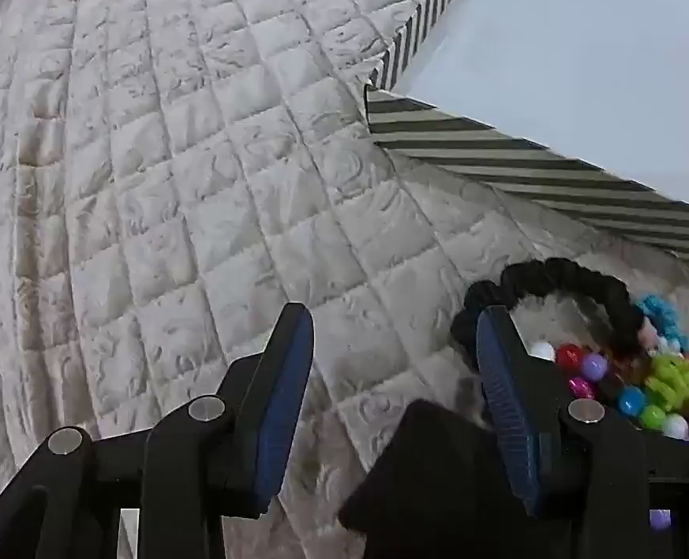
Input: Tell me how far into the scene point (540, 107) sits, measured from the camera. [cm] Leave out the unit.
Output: 20.1
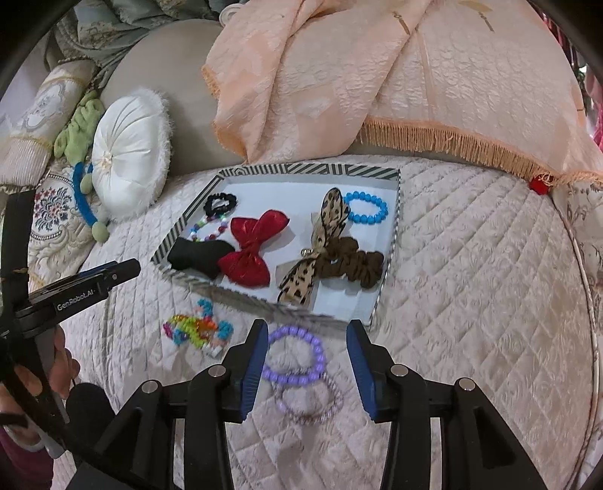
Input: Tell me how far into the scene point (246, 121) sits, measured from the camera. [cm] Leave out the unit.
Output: 39.0
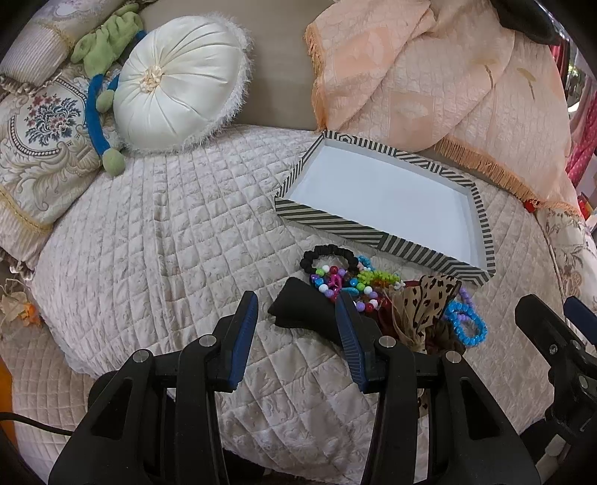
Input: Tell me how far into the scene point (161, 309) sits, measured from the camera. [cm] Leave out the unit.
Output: 23.1
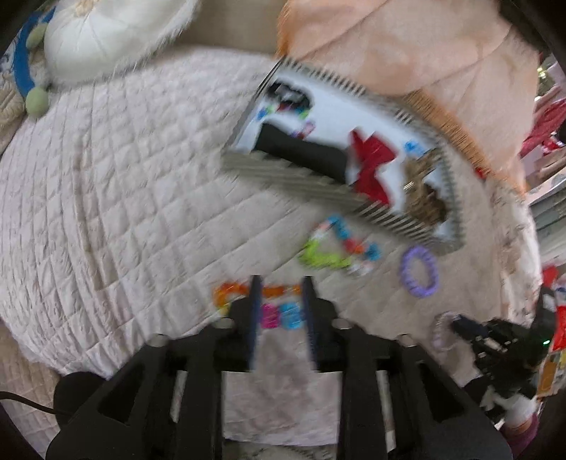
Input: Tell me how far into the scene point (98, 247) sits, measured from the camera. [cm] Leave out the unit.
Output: 15.2
